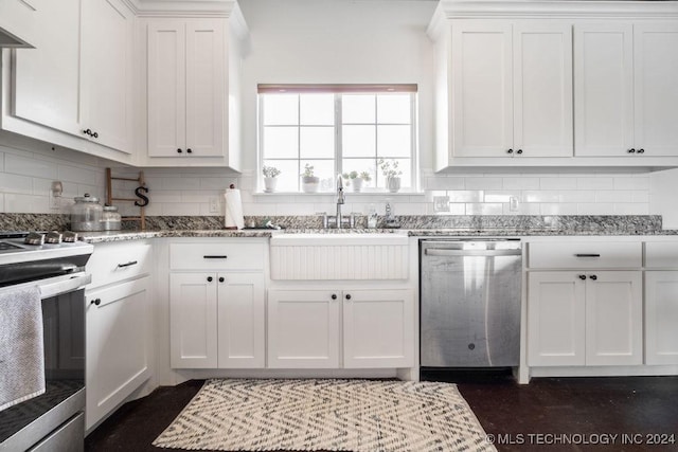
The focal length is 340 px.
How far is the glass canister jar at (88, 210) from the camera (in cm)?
205.1
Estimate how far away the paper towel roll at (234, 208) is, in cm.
249.0
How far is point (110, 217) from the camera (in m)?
2.206
